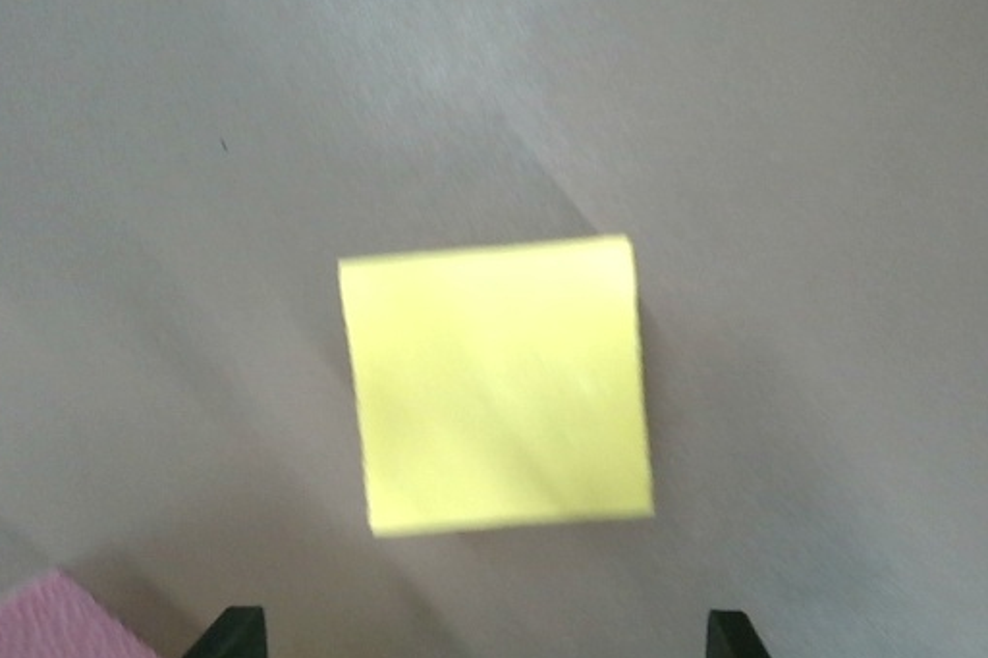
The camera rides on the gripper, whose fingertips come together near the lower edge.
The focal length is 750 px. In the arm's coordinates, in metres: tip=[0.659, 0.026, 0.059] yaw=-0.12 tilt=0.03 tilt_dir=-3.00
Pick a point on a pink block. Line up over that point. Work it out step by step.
Pink block: at (39, 655)
Going straight down, the gripper lands at: (504, 552)
Offset right in the image ≈ -0.129 m
Offset up in the image ≈ -0.018 m
Image right, in the arm's axes = (cos(yaw), sin(yaw)) = (cos(-0.12), sin(-0.12)) = (0.993, -0.120)
Image up, in the arm's axes = (-sin(yaw), cos(yaw)) = (0.120, 0.993)
Move = offset right × image right + offset up × image up = -0.129 × (0.993, -0.120) + (-0.018) × (0.120, 0.993) = (-0.130, -0.002) m
Goal = tip + move = (0.659, 0.026) + (-0.130, -0.002) = (0.529, 0.024) m
Length of the move = √((-0.130)² + (-0.002)²) = 0.130 m
Lined up before the move (within 0.02 m)? 0.130 ≥ 0.02, so no
